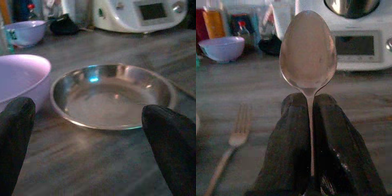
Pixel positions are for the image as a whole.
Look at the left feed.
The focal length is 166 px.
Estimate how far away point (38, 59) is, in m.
0.24
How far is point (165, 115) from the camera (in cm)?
8.0
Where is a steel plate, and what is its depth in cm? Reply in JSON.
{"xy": [112, 95], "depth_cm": 24.7}
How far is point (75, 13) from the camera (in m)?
0.63
